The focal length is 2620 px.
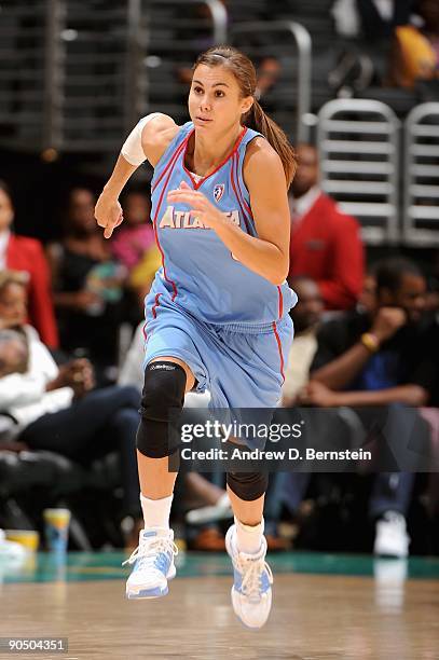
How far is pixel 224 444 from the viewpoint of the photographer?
866cm

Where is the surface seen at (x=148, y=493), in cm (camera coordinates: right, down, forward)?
(-22, 51, 813)

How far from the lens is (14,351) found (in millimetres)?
15328

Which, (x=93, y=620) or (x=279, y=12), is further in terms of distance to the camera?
(x=279, y=12)

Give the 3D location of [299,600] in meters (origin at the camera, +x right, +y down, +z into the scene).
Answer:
(0.33, 1.13, 10.91)

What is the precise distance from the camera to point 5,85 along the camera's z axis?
74.2 ft

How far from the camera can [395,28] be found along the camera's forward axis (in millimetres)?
22516

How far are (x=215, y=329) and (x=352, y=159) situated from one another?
1380 cm

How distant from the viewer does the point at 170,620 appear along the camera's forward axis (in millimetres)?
9375

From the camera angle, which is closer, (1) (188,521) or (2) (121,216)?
(2) (121,216)

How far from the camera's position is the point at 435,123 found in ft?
72.2

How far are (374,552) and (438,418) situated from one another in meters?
1.82

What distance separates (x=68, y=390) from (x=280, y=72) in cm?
596

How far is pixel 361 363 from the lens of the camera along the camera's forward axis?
16281 millimetres

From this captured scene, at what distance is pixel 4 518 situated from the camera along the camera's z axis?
49.7 feet

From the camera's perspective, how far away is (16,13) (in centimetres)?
2170

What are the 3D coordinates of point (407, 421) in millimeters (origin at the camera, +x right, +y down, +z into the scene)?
(1075, 522, 14984)

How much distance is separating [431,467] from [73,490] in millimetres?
3248

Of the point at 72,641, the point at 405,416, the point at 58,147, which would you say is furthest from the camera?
the point at 58,147

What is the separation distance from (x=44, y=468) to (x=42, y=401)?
2.08ft

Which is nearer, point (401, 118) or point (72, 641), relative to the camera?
point (72, 641)

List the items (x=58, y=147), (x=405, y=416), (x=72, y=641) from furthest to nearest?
1. (x=58, y=147)
2. (x=405, y=416)
3. (x=72, y=641)

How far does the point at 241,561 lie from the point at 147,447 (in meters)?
0.95
